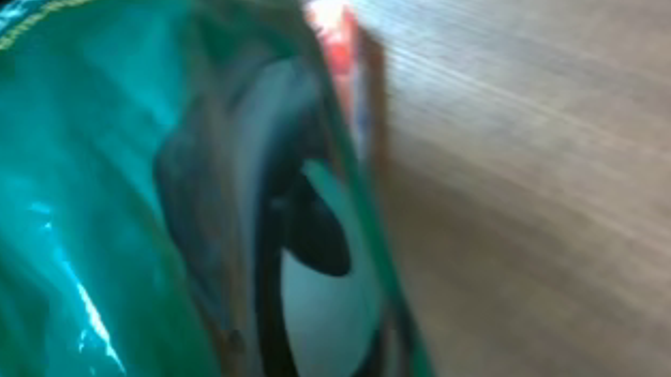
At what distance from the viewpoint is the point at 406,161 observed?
10.65 inches

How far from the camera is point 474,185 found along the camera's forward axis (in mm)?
259

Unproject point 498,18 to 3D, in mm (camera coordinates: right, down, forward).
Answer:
(59, -64, 272)

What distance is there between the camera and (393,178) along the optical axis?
0.270 metres

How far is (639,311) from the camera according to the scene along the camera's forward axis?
0.761 ft

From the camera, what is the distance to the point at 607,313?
235 mm

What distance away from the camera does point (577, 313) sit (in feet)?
0.779

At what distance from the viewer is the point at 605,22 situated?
25.7cm

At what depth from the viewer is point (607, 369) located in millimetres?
231

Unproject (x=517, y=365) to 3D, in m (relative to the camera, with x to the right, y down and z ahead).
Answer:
(0.057, 0.057, 0.240)

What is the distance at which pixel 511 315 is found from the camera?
0.245 metres
